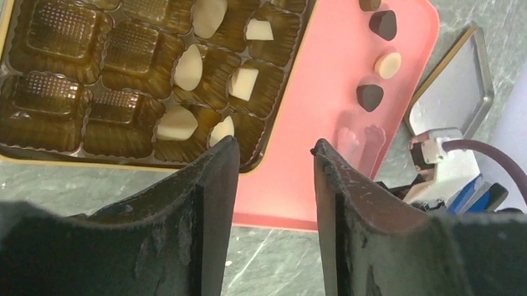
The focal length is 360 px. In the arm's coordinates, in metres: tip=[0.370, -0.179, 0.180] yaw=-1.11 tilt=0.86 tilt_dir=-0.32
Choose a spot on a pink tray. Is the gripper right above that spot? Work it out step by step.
Pink tray: at (321, 113)
Going straight down, the gripper lands at: (156, 77)
Offset right in the image ~ 0.180 m
Offset up in the image ~ -0.071 m
Image right, in the arm's axes = (cos(yaw), sin(yaw)) = (cos(-1.11), sin(-1.11)) = (0.445, -0.896)
Image up, in the arm's axes = (-sin(yaw), cos(yaw)) = (0.896, 0.445)
Move = offset right * image right + offset up * image up = 0.180 * (0.445, -0.896) + (-0.071) * (0.896, 0.445) = (0.016, -0.193) m
New position = tip + move = (0.370, -0.179) + (0.016, -0.193) = (0.386, -0.372) m
Distance to move = sqrt(0.016**2 + (-0.193)**2) = 0.194 m
Lined up (within 0.02 m)? 0.194 >= 0.02, so no
